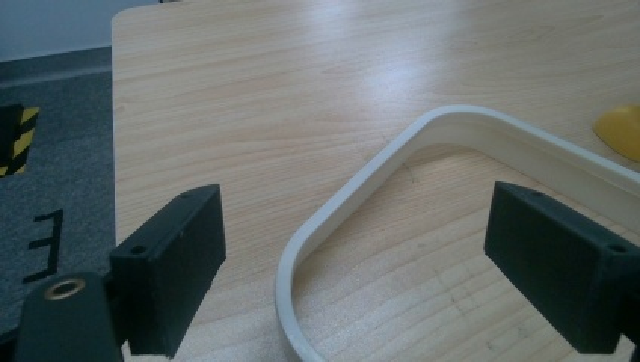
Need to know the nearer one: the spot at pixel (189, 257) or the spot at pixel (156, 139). That's the spot at pixel (189, 257).
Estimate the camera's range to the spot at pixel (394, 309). It's 15.2 cm away.
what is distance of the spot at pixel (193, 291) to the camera 8.0 cm.
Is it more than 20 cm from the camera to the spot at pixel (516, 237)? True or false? False
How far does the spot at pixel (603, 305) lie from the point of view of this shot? Approximately 6.3 cm.
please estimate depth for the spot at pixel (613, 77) I'd estimate 27.9 cm.
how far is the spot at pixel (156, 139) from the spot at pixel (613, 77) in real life It's about 37.1 cm.
